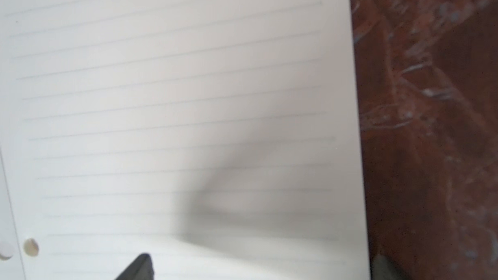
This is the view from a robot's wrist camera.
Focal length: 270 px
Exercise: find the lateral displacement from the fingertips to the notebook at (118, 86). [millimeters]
55mm left.

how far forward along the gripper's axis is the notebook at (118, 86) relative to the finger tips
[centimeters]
Roughly 3.4cm.

